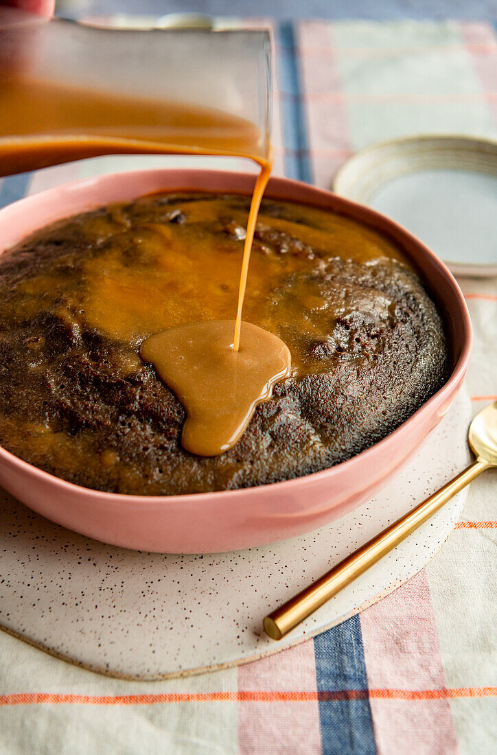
The gold spoon at x=388, y=535: less than 0.2 m from camera? (yes/no)
No

So how far is the gold spoon at x=388, y=535 from the spot at x=209, y=478, in m?
0.087 m

What's the straight distance from the spot at x=12, y=41 over to the spot at x=55, y=307, in m?
0.126 m

